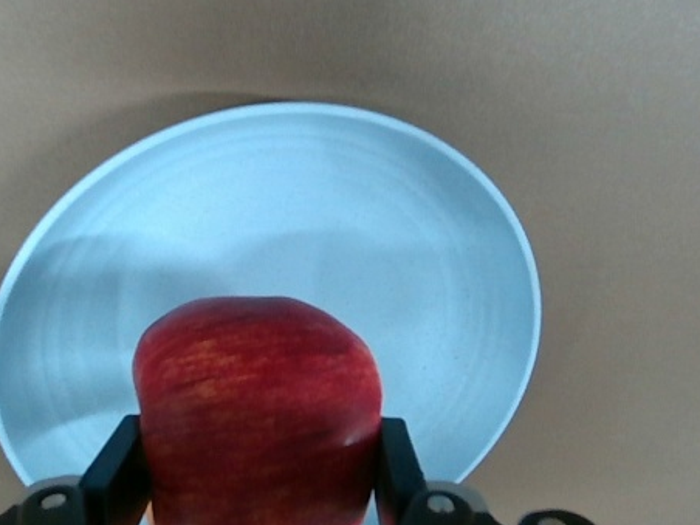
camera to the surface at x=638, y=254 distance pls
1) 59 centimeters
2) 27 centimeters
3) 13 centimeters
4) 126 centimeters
2)
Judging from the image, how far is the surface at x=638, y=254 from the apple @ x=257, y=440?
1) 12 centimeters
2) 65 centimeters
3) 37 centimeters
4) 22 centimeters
4)
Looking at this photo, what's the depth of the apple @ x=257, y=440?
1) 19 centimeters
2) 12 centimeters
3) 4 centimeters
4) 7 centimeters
2)
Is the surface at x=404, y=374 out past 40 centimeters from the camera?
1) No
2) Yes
1)
